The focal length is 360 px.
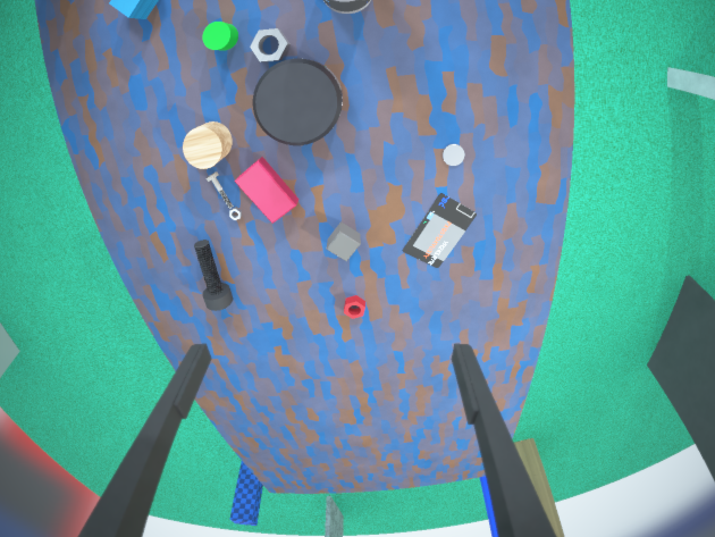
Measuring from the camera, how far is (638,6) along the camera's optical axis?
78.7 centimetres

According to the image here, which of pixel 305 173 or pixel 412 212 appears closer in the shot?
pixel 305 173

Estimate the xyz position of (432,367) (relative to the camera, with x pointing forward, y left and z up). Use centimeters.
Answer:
(53.7, -11.9, -15.5)

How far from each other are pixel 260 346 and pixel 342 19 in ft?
1.452

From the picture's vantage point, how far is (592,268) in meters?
1.423

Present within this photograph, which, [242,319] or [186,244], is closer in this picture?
[186,244]

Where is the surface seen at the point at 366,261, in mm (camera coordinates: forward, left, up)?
(433, -10, 8)

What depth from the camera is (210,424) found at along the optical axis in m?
2.066

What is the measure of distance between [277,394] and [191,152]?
41.9 centimetres

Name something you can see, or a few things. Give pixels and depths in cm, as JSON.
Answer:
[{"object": "block", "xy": [267, 190], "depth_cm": 36.0}, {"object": "coin", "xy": [453, 154], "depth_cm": 35.9}, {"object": "cylinder", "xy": [207, 144], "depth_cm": 32.0}, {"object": "nut", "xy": [261, 40], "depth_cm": 28.6}, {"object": "bolt", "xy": [219, 189], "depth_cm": 37.0}, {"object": "can", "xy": [297, 101], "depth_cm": 29.9}]

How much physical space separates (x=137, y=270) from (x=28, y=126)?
4.718ft

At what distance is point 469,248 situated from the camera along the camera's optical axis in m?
0.423

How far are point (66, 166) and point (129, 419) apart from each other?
191.9 centimetres

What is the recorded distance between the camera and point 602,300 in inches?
60.13

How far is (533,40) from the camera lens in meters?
0.287

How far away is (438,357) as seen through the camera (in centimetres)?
52.4

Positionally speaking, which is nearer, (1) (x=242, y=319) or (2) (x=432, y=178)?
(2) (x=432, y=178)

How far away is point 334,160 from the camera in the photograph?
0.365 metres
